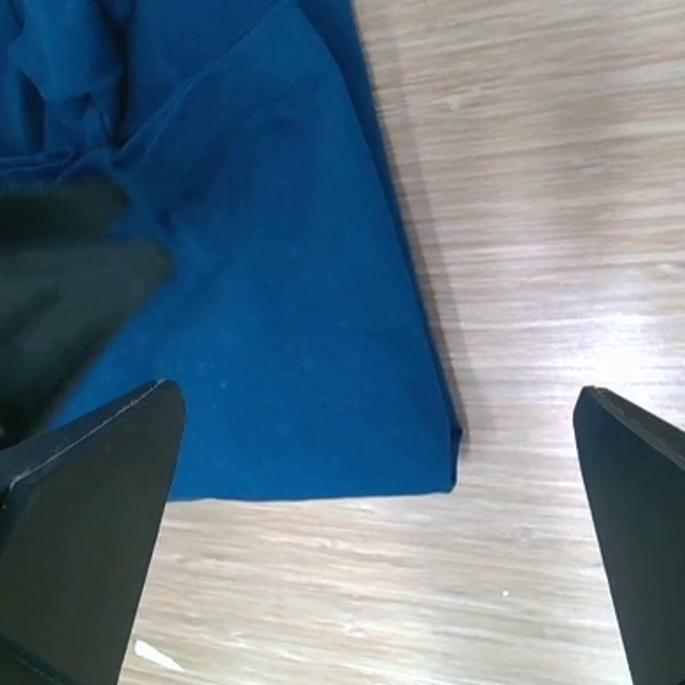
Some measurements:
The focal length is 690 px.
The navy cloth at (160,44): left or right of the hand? left
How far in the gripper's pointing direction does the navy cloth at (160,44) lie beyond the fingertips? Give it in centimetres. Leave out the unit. 18.4
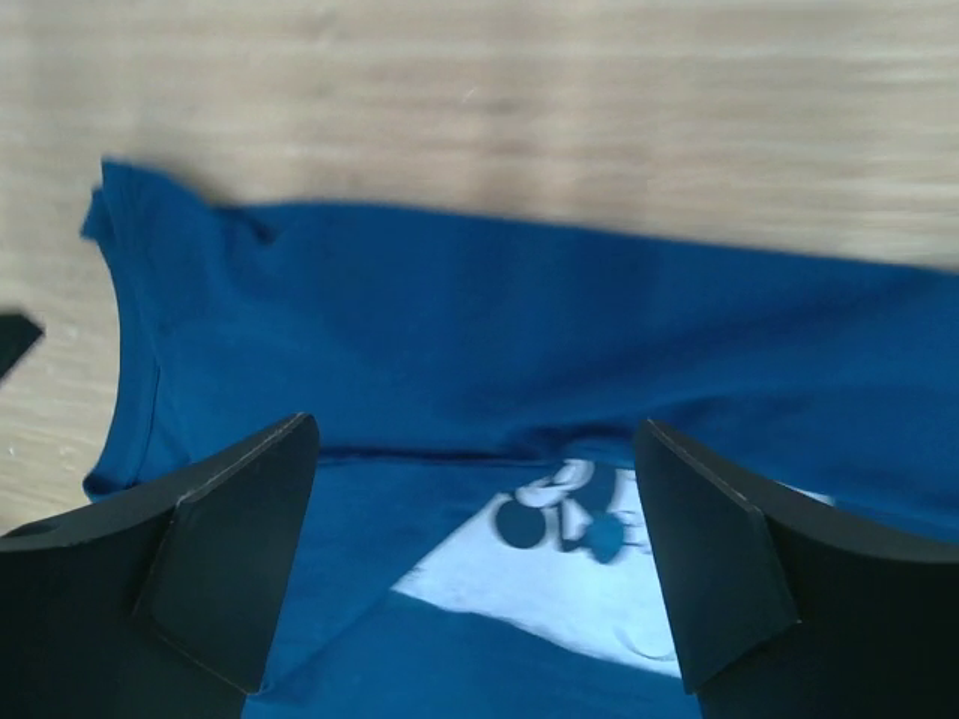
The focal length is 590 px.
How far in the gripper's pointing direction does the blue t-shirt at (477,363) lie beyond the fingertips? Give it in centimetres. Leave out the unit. 8.4
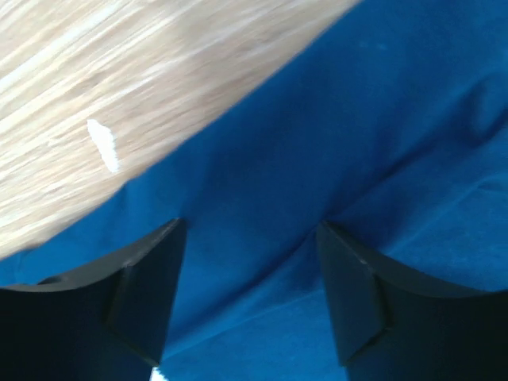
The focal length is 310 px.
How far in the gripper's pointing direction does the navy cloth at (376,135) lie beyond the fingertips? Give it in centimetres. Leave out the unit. 2.1
